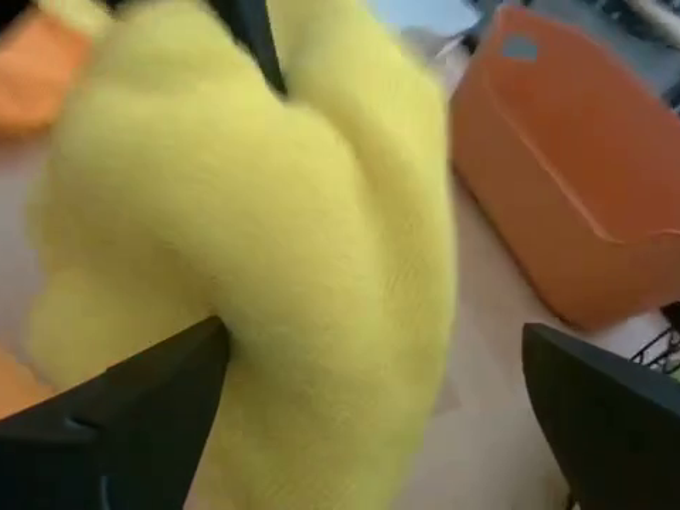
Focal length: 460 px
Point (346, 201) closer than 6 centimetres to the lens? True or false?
false
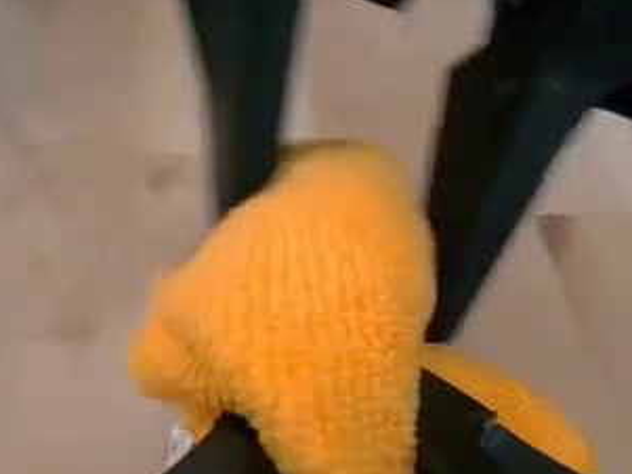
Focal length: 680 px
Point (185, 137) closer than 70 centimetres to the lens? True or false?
true
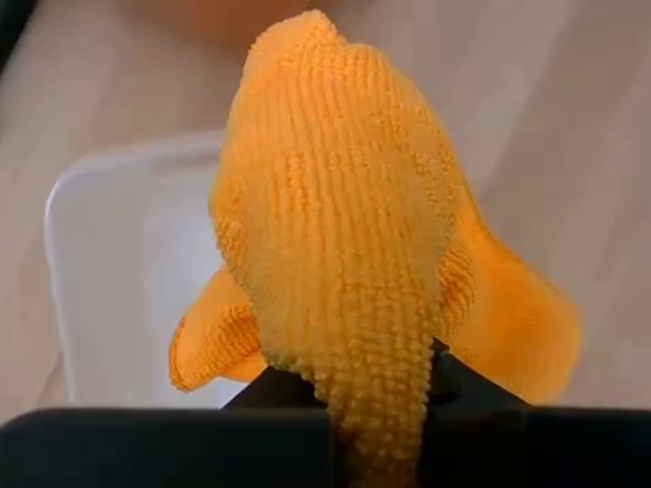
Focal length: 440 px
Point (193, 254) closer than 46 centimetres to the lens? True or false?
true
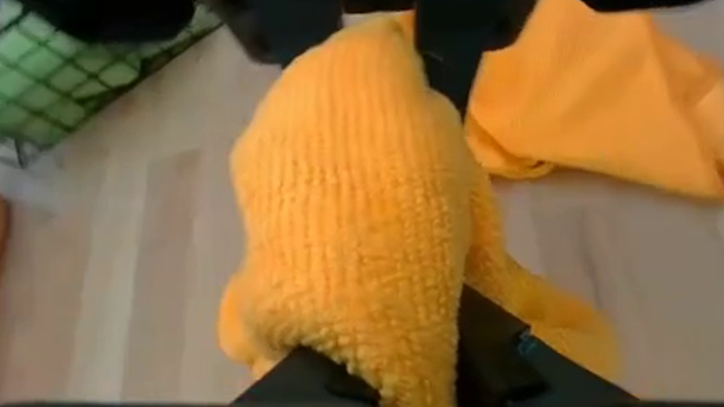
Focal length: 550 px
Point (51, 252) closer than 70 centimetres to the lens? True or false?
true
